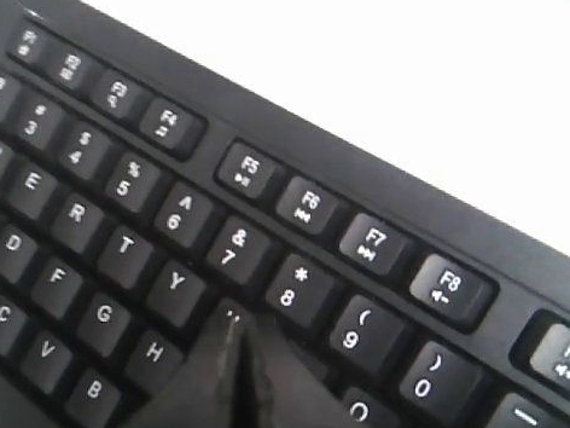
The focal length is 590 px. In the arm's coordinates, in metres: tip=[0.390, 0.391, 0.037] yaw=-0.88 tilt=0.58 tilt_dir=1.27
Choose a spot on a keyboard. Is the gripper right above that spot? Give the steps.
Keyboard: pixel (70, 194)
Spot straight below the gripper: (280, 372)
Offset right in the picture ≈ -0.066 m
Offset up in the picture ≈ 0.049 m
Picture right, in the arm's axes = (cos(yaw), sin(yaw)) = (cos(-0.88), sin(-0.88)) = (0.637, -0.771)
Picture up, in the arm's axes = (-sin(yaw), cos(yaw)) = (0.771, 0.637)
Move = offset right × picture right + offset up × picture up = -0.066 × (0.637, -0.771) + 0.049 × (0.771, 0.637) = (-0.004, 0.082) m
Goal = tip + move = (0.390, 0.391) + (-0.004, 0.082) = (0.386, 0.473) m
Distance to move = √((-0.004)² + 0.082²) = 0.082 m
Lined up (within 0.02 m)? 0.082 ≥ 0.02, so no
